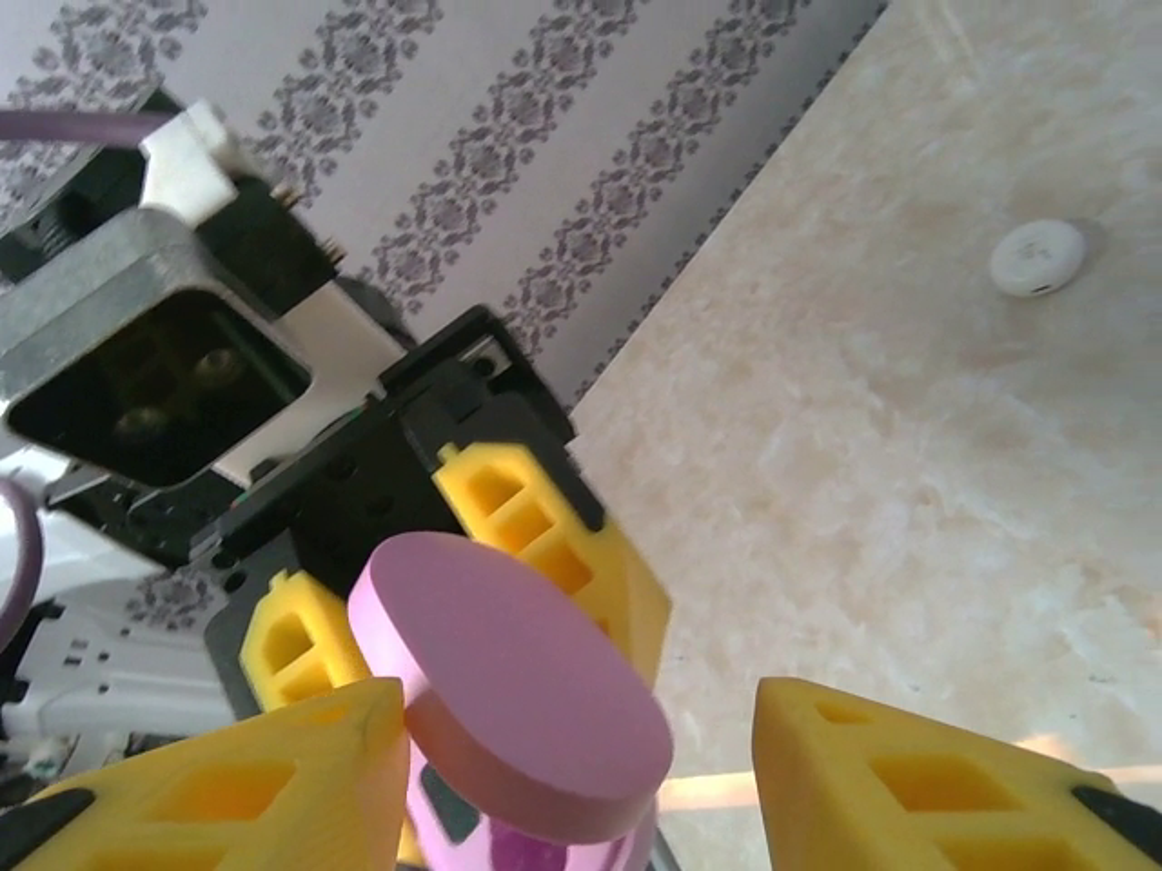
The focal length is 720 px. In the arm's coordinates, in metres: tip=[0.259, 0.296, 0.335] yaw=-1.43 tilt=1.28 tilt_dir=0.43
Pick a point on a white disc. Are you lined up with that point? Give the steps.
White disc: at (1039, 254)
Spot straight below the gripper: (586, 712)
Error right in the picture ≈ 0.093 m
Error up in the picture ≈ 0.324 m
Picture right, in the arm's axes = (cos(yaw), sin(yaw)) = (cos(-1.43), sin(-1.43)) = (0.140, -0.990)
Picture up, in the arm's axes = (-sin(yaw), cos(yaw)) = (0.990, 0.140)
Move = error right × picture right + error up × picture up = 0.093 × (0.140, -0.990) + 0.324 × (0.990, 0.140) = (0.334, -0.047) m
Target = tip + move = (0.259, 0.296) + (0.334, -0.047) = (0.593, 0.249) m
Distance to move = √(0.334² + (-0.047)²) = 0.337 m
Lined up (within 0.02 m)? 0.337 ≥ 0.02, so no
